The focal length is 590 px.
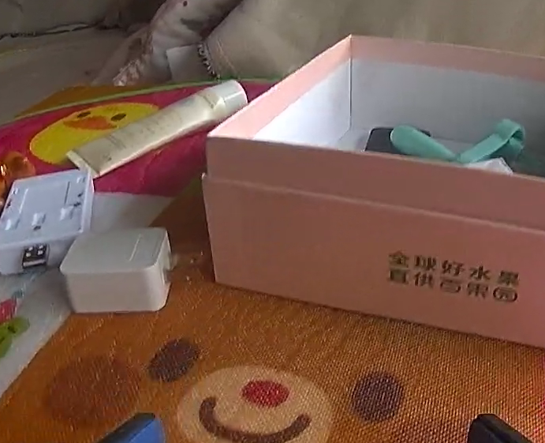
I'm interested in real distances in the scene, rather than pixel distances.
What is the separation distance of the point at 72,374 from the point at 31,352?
26mm

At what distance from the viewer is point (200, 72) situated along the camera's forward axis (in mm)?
552

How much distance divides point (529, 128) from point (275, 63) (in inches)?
9.61

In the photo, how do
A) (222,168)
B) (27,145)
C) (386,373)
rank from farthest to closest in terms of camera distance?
(27,145) > (222,168) > (386,373)

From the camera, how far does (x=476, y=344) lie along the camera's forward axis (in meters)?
0.209

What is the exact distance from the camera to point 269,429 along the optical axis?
18.2 cm

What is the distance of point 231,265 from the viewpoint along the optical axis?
243 mm

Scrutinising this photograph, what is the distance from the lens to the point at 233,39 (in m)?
0.501

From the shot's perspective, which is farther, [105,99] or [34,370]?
[105,99]

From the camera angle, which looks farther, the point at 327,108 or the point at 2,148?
the point at 2,148

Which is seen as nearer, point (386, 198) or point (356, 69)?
point (386, 198)

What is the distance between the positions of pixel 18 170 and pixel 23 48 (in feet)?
2.871

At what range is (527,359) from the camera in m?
0.200

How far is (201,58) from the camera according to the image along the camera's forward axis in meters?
0.559

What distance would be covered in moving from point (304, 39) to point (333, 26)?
0.029 meters

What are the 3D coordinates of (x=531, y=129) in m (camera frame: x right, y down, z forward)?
(0.164, -0.062, 0.349)

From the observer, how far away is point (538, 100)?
338mm

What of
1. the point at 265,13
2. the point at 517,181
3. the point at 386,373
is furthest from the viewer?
the point at 265,13

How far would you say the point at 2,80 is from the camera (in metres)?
0.901

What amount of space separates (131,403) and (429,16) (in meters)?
0.394

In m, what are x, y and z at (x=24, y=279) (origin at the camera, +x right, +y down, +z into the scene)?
(-0.120, 0.025, 0.266)

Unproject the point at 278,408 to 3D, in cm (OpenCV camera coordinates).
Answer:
(0.2, 6.2, 18.9)

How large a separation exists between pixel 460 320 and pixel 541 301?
0.032m
